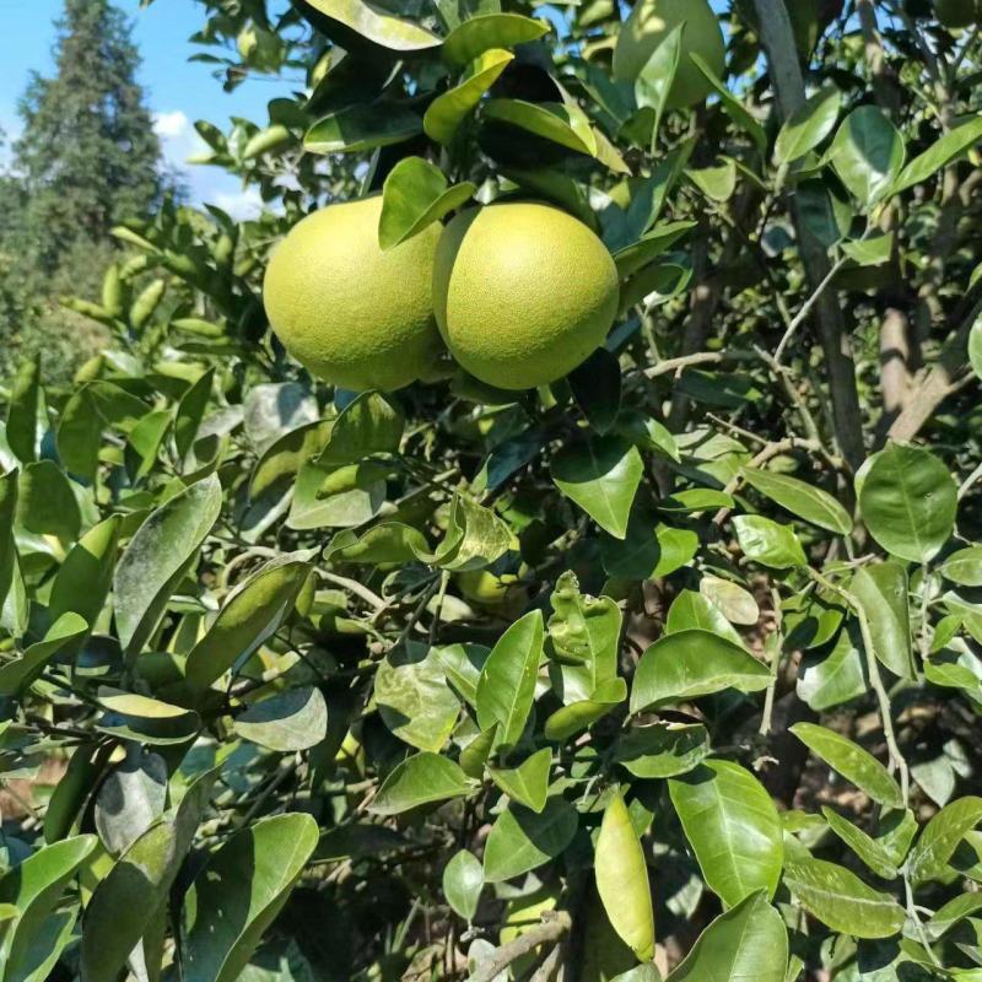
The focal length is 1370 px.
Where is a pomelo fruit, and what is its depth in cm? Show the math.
Location: (354, 300)
Edge pixels: (305, 219), (408, 383)
Size in pixels = √((408 - 305)² + (383 - 219)²) = 194 px
True size ≈ 13.7 cm
Depth = focal length · true size / size in pixels = 1370 · 13.7 / 194 = 96.7 cm
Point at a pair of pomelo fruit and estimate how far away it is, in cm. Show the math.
Location: (442, 295)
Edge pixels: (265, 297), (616, 292)
Size in pixels = √((616 - 265)² + (297 - 292)²) = 351 px
True size ≈ 24.4 cm
Depth = focal length · true size / size in pixels = 1370 · 24.4 / 351 = 95.2 cm
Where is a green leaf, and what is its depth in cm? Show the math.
Location: (161, 560)
Edge pixels: (119, 638), (212, 474)
Size in pixels = √((212 - 119)² + (638 - 474)²) = 189 px
True size ≈ 12.8 cm
Depth = focal length · true size / size in pixels = 1370 · 12.8 / 189 = 92.8 cm
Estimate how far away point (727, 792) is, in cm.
94.1
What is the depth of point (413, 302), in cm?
97.1
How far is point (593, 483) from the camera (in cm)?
100.4
